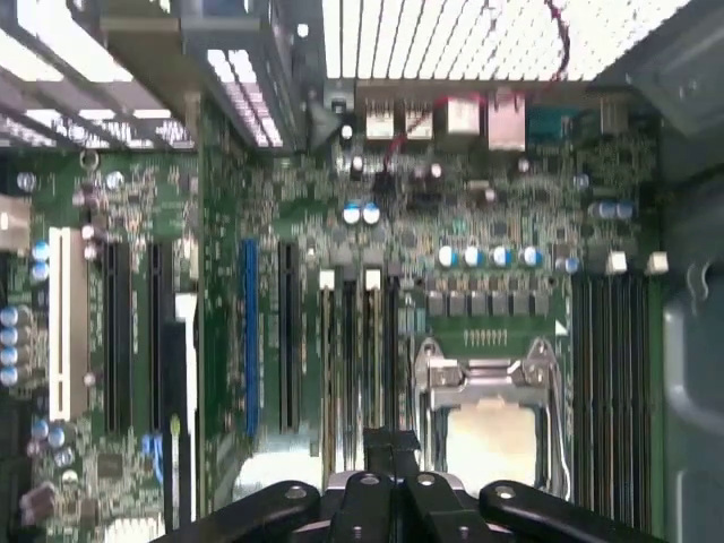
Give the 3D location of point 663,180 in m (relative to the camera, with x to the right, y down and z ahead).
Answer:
(0.152, -0.049, 0.222)

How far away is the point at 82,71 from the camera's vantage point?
5.36 inches

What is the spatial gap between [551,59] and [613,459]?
189 mm

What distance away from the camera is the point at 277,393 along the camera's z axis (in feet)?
0.71

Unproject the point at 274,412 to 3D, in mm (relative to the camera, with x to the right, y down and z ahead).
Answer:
(-42, 65, 217)

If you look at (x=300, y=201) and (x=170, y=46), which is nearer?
(x=170, y=46)

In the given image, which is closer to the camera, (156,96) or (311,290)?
(156,96)

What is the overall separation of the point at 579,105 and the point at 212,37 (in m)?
0.17

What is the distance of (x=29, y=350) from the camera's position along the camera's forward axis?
0.21 metres

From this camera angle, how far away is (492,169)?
8.77 inches

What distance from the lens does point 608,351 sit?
22.1cm

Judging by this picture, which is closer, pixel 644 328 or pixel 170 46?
pixel 170 46

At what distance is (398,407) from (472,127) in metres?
0.13

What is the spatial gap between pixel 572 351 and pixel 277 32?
0.636 feet

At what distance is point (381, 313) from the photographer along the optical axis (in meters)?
0.22

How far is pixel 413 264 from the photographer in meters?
0.22

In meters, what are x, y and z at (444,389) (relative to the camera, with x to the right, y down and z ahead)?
(0.040, 0.053, 0.214)

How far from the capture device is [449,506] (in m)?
0.10

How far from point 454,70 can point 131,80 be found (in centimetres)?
11.7

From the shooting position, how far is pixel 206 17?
10.9 centimetres

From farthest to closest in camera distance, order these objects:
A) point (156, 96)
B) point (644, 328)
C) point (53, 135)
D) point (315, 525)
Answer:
point (644, 328), point (53, 135), point (156, 96), point (315, 525)

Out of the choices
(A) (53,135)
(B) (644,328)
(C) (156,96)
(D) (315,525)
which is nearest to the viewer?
(D) (315,525)

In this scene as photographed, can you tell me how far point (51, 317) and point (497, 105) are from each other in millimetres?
218
